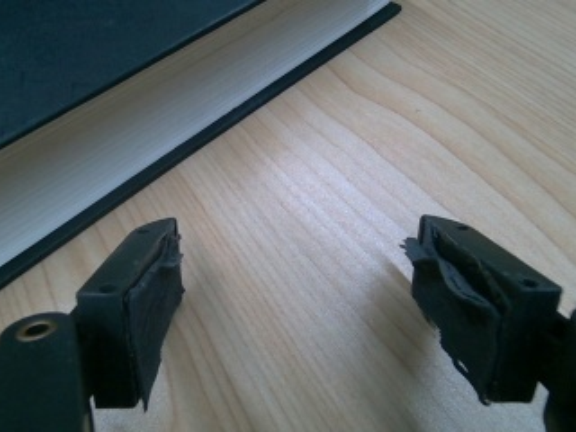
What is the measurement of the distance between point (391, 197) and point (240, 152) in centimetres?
5.0

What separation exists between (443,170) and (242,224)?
0.220ft

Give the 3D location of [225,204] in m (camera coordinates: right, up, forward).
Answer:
(-0.019, 0.004, 0.119)

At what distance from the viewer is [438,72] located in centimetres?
15.1

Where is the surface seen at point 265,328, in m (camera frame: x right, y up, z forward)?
(-0.006, -0.029, 0.101)

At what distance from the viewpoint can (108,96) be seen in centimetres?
9.3

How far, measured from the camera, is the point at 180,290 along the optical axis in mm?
102

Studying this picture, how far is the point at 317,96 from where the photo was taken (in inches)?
5.59

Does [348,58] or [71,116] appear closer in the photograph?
[71,116]

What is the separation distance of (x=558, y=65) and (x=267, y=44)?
0.113 meters

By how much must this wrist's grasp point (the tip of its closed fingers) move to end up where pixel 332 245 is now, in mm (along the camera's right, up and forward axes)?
(10, -2, 1)

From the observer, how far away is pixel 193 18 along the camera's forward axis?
10.1 cm

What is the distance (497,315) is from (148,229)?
6.9cm

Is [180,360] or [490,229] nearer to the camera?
[180,360]

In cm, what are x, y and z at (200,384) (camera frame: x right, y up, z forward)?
(-2.1, -4.1, 9.4)

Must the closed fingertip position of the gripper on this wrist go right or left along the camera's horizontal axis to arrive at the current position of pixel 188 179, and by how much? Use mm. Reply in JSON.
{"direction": "left", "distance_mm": 34}

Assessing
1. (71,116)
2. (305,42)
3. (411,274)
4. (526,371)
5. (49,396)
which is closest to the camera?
(49,396)

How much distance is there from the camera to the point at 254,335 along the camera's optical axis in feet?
0.329

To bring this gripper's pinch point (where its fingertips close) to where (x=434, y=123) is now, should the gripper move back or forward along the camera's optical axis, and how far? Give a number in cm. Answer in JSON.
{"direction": "forward", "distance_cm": 2.5}

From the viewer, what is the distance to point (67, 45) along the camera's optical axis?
9.5 centimetres

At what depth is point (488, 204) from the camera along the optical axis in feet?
0.403

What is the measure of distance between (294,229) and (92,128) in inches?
2.41

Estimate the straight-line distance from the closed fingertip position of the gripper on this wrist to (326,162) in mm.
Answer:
30

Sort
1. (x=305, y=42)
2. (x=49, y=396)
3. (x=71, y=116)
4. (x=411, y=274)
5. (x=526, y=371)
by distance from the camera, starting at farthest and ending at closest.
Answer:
1. (x=305, y=42)
2. (x=411, y=274)
3. (x=71, y=116)
4. (x=526, y=371)
5. (x=49, y=396)

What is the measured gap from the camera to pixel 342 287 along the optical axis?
0.354ft

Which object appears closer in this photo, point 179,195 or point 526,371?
point 526,371
